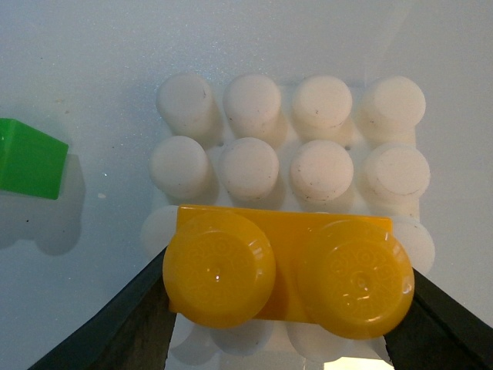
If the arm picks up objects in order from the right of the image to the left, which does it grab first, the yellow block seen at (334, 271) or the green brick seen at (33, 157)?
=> the yellow block
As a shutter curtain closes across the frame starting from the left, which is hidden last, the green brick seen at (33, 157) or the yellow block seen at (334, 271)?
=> the yellow block
